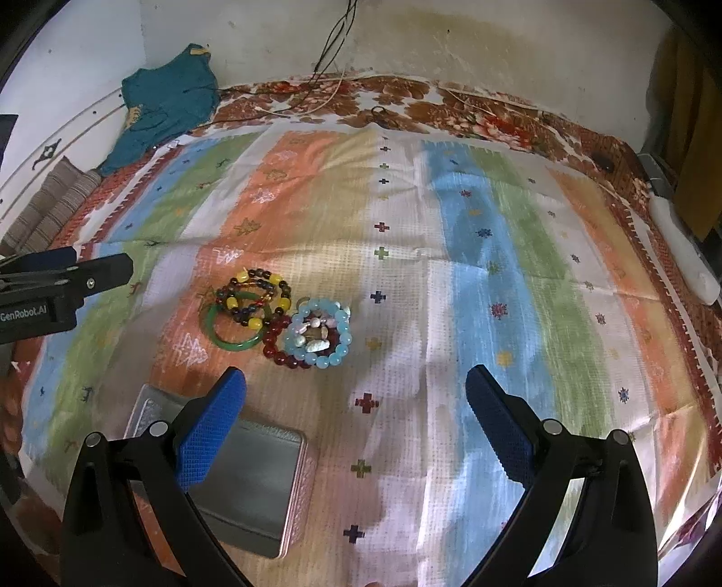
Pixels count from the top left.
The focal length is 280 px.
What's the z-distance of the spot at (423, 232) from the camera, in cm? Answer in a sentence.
The distance from the camera to the spot at (423, 232) is 35.1 cm.

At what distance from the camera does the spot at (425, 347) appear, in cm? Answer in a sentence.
The camera is separated from the spot at (425, 347) by 26.0 cm.

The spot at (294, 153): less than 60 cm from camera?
yes

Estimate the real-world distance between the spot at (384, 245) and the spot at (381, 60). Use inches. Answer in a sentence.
Between the spot at (384, 245) and the spot at (381, 60), the distance is 31.2 in.

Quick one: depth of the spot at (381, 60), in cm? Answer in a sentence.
The range from the camera to the spot at (381, 60) is 66.5 cm.

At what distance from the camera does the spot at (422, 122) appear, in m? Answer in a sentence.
From where the picture was taken, the spot at (422, 122) is about 0.602 m away.

